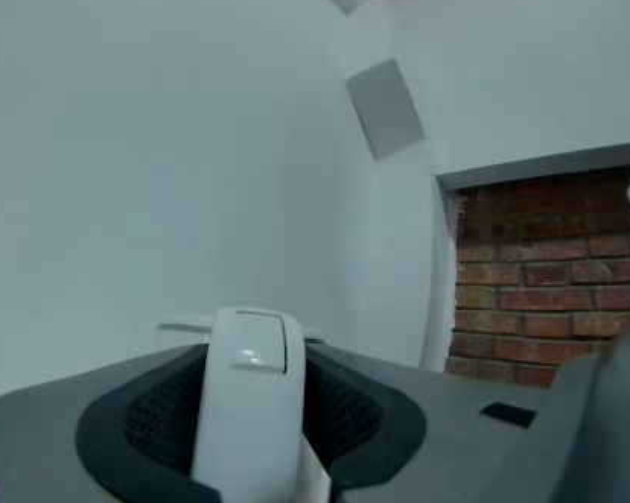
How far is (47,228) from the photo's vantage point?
4.06 inches

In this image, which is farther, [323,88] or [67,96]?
[323,88]

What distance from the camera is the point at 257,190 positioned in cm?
28.6

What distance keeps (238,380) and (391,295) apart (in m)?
0.430

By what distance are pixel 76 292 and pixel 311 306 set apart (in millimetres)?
313

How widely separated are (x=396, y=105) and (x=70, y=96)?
0.595 metres

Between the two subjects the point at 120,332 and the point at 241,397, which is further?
the point at 120,332

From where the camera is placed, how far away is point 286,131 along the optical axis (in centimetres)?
33.4

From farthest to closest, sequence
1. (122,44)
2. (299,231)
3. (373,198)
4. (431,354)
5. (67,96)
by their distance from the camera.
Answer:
1. (373,198)
2. (431,354)
3. (299,231)
4. (122,44)
5. (67,96)

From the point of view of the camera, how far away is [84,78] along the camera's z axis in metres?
0.109

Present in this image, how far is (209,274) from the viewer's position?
0.753ft

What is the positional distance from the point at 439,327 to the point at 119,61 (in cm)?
67.8

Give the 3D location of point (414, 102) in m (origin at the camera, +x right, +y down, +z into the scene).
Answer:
(0.243, -0.326, 0.471)

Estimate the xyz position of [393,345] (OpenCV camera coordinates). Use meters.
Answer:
(0.151, 0.175, 0.431)

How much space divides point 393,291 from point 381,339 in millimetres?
96

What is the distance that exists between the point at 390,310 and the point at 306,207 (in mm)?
261

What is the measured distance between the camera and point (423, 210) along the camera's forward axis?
477 millimetres

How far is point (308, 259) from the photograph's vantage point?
36.4 cm

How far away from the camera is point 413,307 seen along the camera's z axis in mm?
435

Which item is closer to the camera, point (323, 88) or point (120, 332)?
point (120, 332)

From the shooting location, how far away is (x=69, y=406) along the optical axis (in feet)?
0.099

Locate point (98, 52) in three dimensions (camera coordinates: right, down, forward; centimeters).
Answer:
(-20.2, -20.7, 11.3)

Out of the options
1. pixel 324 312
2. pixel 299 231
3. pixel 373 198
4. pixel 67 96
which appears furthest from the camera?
pixel 373 198
